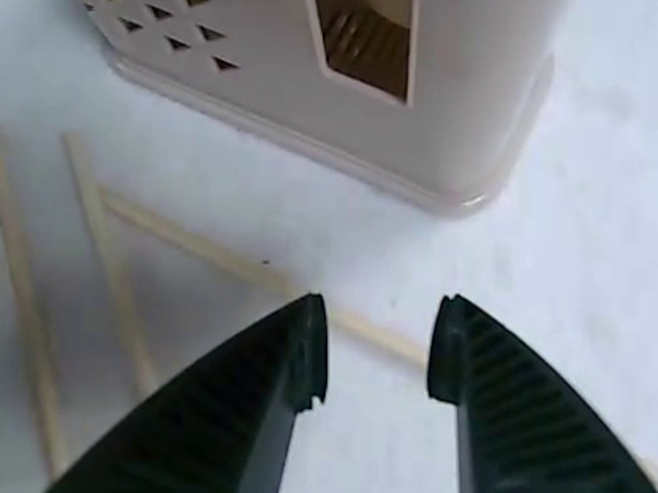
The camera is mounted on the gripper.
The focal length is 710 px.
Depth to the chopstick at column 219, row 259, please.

roughly 221 millimeters

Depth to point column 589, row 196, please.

roughly 214 millimeters

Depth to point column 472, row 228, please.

roughly 215 millimeters

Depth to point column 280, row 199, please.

roughly 225 millimeters

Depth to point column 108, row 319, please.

roughly 220 millimeters

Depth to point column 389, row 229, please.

roughly 218 millimeters

